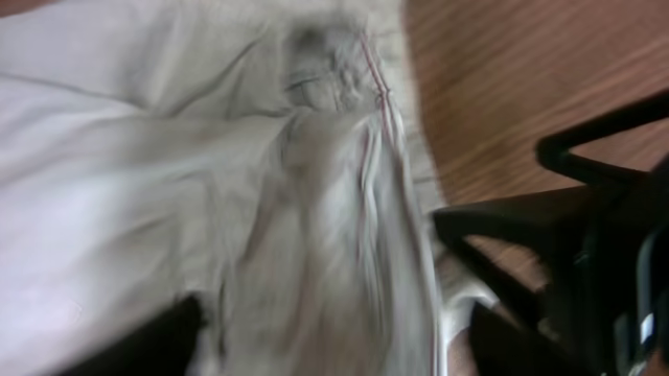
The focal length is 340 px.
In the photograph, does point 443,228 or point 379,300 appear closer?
point 443,228

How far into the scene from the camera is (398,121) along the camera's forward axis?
23.3cm

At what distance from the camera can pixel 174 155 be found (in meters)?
0.21

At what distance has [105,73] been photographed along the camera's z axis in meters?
0.19

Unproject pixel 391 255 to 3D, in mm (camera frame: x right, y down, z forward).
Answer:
(41, 49, 250)

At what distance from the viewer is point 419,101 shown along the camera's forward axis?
0.23 m

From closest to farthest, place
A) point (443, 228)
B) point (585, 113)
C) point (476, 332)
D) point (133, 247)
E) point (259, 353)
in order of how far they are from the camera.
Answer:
point (476, 332), point (443, 228), point (133, 247), point (259, 353), point (585, 113)

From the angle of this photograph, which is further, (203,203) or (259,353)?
(259,353)

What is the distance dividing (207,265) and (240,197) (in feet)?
0.17

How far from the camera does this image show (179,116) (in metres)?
0.21

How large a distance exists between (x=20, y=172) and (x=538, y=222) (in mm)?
257

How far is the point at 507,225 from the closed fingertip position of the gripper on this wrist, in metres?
0.06

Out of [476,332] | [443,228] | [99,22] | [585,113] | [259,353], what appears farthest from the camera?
[585,113]

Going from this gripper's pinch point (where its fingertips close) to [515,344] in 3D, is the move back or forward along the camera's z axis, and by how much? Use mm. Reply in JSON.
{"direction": "back", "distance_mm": 30}

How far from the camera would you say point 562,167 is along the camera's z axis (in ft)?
0.57

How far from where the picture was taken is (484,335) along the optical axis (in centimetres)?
7.2

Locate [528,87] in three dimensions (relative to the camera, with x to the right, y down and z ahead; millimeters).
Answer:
(142, -75, 249)

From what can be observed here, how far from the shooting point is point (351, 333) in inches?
10.04

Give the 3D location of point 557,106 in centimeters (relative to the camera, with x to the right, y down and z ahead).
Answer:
(16.9, -6.4, 25.7)

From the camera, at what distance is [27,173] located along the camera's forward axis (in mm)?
194

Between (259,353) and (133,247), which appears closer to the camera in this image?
(133,247)

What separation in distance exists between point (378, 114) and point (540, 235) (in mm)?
156

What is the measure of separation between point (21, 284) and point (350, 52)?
0.25 meters

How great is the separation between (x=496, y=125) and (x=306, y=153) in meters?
0.14

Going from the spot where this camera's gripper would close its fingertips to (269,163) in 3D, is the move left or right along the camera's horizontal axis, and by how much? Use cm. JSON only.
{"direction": "left", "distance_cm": 4.3}

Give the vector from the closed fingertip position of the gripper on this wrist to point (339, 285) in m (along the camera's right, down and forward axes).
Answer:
(0.003, 0.036, 0.150)

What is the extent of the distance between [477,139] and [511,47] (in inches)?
2.71
